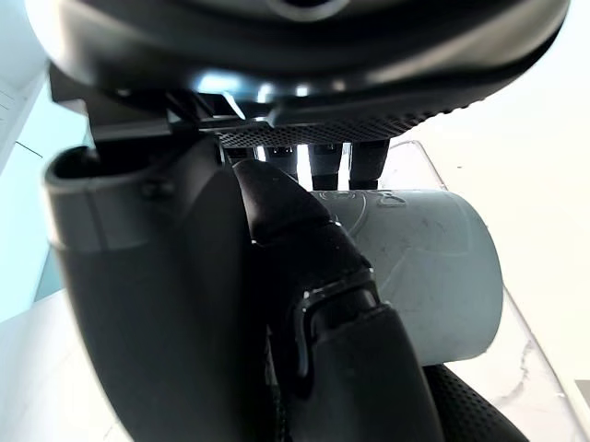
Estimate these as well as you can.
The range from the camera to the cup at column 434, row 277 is 7.7 centimeters.
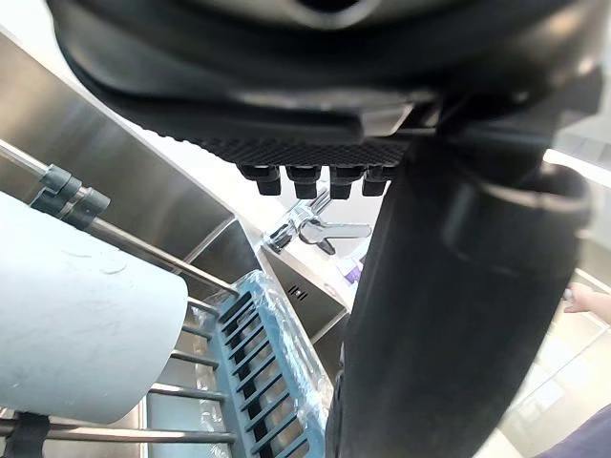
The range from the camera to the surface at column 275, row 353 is 24.1 centimeters.
